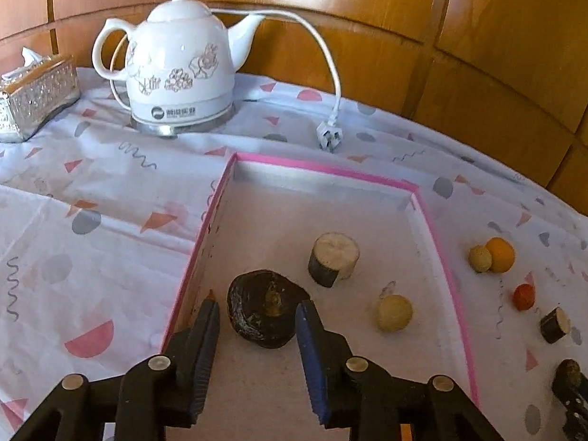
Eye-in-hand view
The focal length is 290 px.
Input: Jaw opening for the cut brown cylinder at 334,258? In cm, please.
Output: 3.3 centimeters
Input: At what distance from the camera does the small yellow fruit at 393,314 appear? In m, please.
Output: 0.170 meters
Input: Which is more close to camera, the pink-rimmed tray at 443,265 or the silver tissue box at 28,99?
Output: The pink-rimmed tray
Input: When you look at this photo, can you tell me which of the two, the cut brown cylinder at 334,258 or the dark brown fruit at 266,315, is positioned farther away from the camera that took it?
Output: The cut brown cylinder
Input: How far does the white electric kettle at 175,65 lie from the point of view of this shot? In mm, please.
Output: 283 millimeters
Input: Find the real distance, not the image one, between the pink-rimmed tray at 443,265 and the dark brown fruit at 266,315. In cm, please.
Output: 14.7 centimeters
